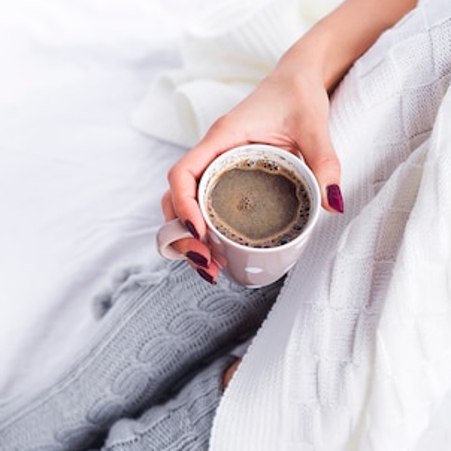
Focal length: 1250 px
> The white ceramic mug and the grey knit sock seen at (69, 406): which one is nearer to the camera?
Going with the white ceramic mug.
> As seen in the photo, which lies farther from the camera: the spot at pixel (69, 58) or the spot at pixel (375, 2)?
That would be the spot at pixel (69, 58).
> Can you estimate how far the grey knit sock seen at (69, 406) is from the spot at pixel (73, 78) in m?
roughly 0.365 meters
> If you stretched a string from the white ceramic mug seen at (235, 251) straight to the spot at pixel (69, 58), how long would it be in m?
0.518 meters
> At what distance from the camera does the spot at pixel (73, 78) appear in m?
1.236 meters from the camera.
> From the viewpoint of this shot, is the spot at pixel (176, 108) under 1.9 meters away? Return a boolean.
True
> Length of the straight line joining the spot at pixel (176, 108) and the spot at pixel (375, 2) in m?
That's roughly 0.226 meters.
